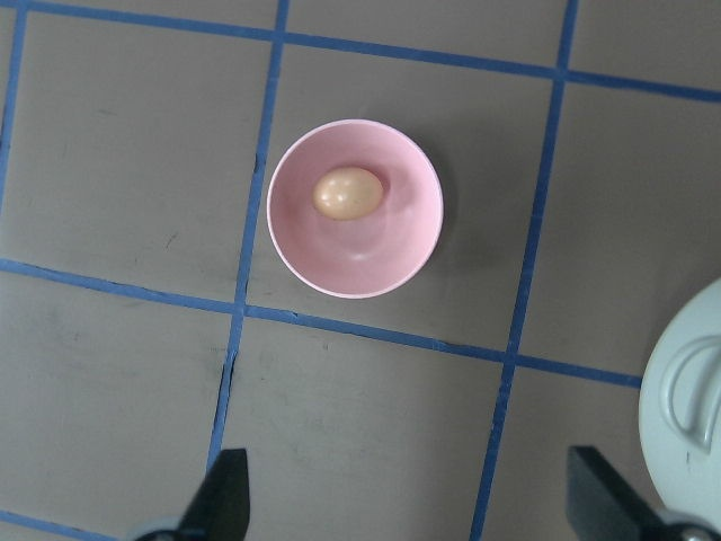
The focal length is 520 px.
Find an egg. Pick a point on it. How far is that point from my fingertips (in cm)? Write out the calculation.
Where the fingertips would meet: at (403, 459), depth ≈ 16.0 cm
Egg: at (349, 192), depth ≈ 41.6 cm
Forward = object depth − fingertip depth = 41.6 − 16.0 = 25.6 cm
Right of the fingertips ≈ -2.4 cm
Down from the fingertips ≈ -12.0 cm
Distance = √(forward² + right² + down²) = √(25.6² + (-2.4)² + (-12.0)²) = 28.4 cm
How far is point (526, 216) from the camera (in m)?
0.438
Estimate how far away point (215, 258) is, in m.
0.465
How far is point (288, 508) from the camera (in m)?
0.468
